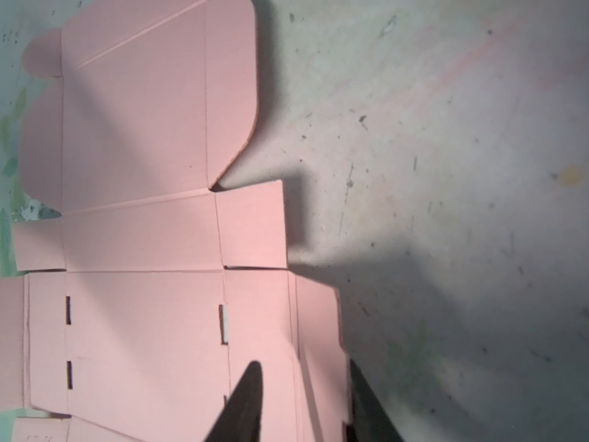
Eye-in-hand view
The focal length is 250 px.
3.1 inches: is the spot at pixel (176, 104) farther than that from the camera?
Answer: Yes
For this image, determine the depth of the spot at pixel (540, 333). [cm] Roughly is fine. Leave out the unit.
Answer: 8
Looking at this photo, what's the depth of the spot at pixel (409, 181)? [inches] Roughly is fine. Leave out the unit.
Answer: 4
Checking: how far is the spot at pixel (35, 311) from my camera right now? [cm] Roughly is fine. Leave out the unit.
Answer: 20
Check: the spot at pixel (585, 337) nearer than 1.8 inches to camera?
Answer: No
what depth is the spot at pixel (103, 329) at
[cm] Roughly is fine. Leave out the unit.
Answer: 17
